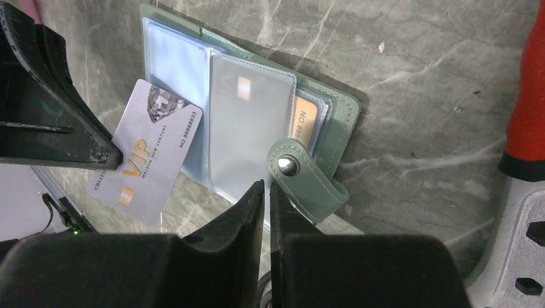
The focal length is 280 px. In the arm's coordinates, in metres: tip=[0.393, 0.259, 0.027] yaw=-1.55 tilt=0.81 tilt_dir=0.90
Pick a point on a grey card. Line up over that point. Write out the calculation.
Grey card: at (252, 91)
Going straight down, the gripper lands at: (281, 178)
Error right in the picture ≈ -0.010 m
Error up in the picture ≈ 0.049 m
Picture right, in the arm's axes = (cos(yaw), sin(yaw)) = (cos(-1.55), sin(-1.55)) = (0.021, -1.000)
Picture up, in the arm's axes = (-sin(yaw), cos(yaw)) = (1.000, 0.021)
Move = error right × picture right + error up × picture up = -0.010 × (0.021, -1.000) + 0.049 × (1.000, 0.021) = (0.049, 0.011) m
New position = tip + move = (0.393, 0.259) + (0.049, 0.011) = (0.442, 0.270) m
Length of the move = √(0.049² + 0.011²) = 0.050 m
Lined up before the move (within 0.02 m)? 0.050 ≥ 0.02, so no
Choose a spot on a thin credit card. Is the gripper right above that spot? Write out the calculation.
Thin credit card: at (153, 135)
Going straight down, the gripper lands at: (281, 178)
Error right in the picture ≈ -0.085 m
Error up in the picture ≈ 0.016 m
Picture right, in the arm's axes = (cos(yaw), sin(yaw)) = (cos(-1.55), sin(-1.55)) = (0.021, -1.000)
Picture up, in the arm's axes = (-sin(yaw), cos(yaw)) = (1.000, 0.021)
Move = error right × picture right + error up × picture up = -0.085 × (0.021, -1.000) + 0.016 × (1.000, 0.021) = (0.014, 0.085) m
New position = tip + move = (0.393, 0.259) + (0.014, 0.085) = (0.407, 0.344) m
Length of the move = √(0.014² + 0.085²) = 0.086 m
Lined up (within 0.02 m)? 0.086 ≥ 0.02, so no
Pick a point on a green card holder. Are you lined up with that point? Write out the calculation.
Green card holder: at (319, 195)
Going straight down, the gripper lands at: (281, 178)
Error right in the picture ≈ 0.032 m
Error up in the picture ≈ 0.007 m, ignoring height (the point only appears below the landing spot because of the viewpoint)
Picture right, in the arm's axes = (cos(yaw), sin(yaw)) = (cos(-1.55), sin(-1.55)) = (0.021, -1.000)
Picture up, in the arm's axes = (-sin(yaw), cos(yaw)) = (1.000, 0.021)
Move = error right × picture right + error up × picture up = 0.032 × (0.021, -1.000) + 0.007 × (1.000, 0.021) = (0.008, -0.032) m
New position = tip + move = (0.393, 0.259) + (0.008, -0.032) = (0.401, 0.227) m
Length of the move = √(0.008² + (-0.032)²) = 0.033 m
Lined up (within 0.02 m)? 0.033 ≥ 0.02, so no
